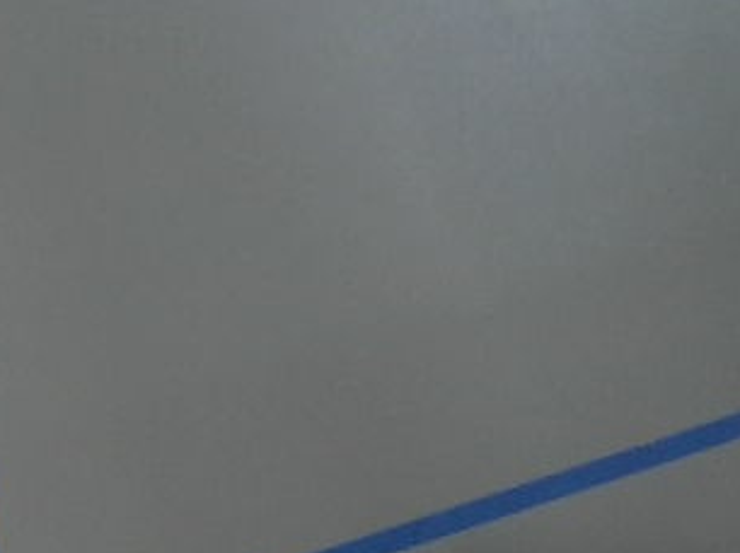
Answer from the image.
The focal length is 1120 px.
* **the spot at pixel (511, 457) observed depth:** 0.461 meters
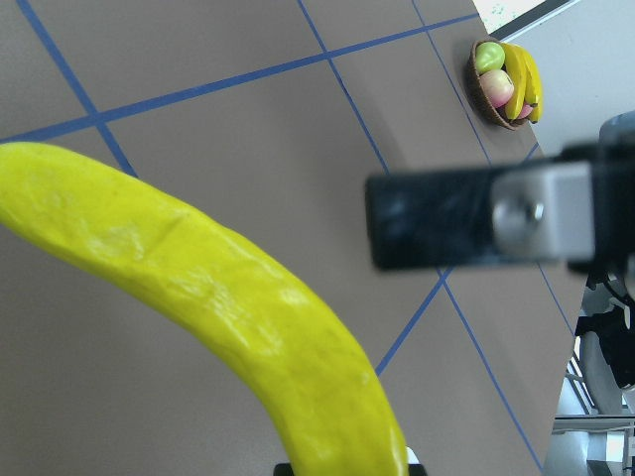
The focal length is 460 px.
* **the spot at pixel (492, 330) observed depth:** 0.835 meters
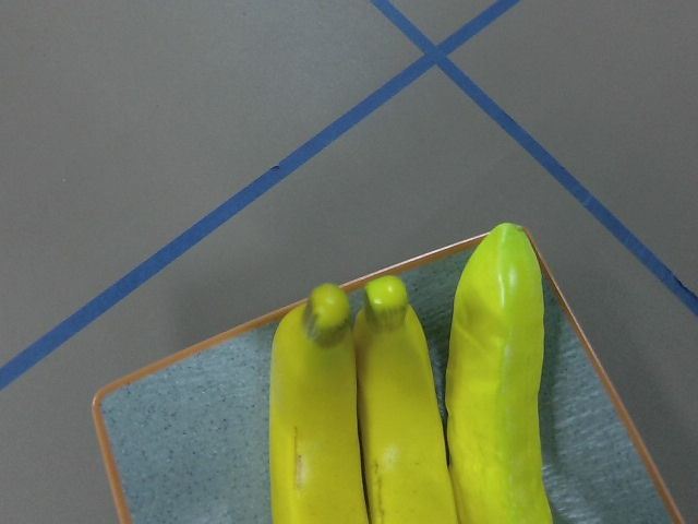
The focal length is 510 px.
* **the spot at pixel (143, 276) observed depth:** 0.288 meters
